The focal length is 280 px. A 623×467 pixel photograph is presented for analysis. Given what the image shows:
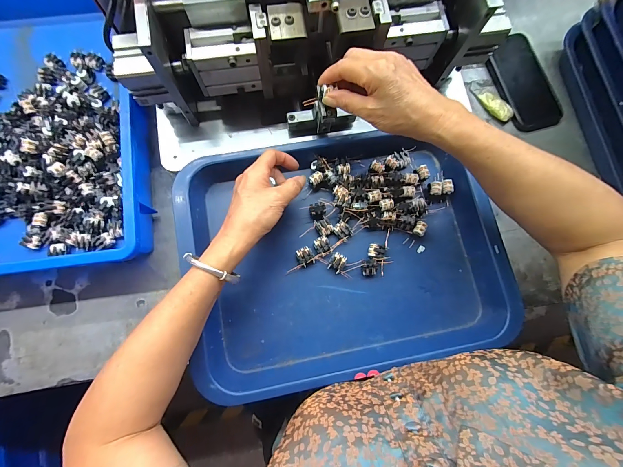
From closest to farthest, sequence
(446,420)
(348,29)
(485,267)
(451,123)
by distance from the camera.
(446,420), (451,123), (348,29), (485,267)

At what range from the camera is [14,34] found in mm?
441

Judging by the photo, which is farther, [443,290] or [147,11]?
[443,290]

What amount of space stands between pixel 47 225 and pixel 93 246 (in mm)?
62

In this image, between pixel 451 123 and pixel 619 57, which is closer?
pixel 451 123

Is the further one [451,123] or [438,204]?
[438,204]

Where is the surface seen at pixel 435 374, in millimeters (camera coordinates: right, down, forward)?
(109, 124, 249)

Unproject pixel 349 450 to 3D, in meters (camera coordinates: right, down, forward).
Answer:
(0.027, 0.155, 0.203)

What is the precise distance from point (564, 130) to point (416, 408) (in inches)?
20.48

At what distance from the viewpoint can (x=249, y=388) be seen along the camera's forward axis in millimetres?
315

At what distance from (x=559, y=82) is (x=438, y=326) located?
46.2 cm

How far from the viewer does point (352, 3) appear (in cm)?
29.8

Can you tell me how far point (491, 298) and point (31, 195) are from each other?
608 millimetres

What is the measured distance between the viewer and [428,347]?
346 mm

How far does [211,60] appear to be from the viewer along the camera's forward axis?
299 mm

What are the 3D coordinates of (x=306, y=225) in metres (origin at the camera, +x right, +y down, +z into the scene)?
(-0.007, -0.011, 0.378)

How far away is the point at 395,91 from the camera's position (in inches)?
10.13

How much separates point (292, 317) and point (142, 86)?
31.7 centimetres

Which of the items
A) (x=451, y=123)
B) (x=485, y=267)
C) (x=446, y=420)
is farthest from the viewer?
(x=485, y=267)

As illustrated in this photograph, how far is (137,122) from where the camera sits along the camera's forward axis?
376 millimetres

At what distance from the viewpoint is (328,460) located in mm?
200

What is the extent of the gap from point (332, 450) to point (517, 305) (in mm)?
270

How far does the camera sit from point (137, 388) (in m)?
0.234
